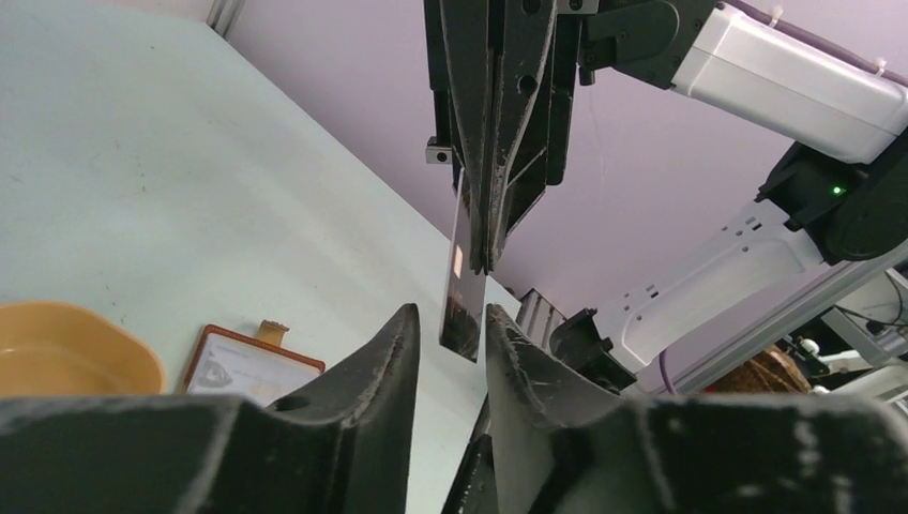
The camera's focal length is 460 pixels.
How far does the grey credit card located at (465, 289) sit to either side of the jaws?
-> 0.5 cm right
What's the remaining forward stroke to the grey credit card located at (465, 289)?
(a) 1.6 cm (b) 7.3 cm (c) 3.4 cm (d) 15.8 cm
-> c
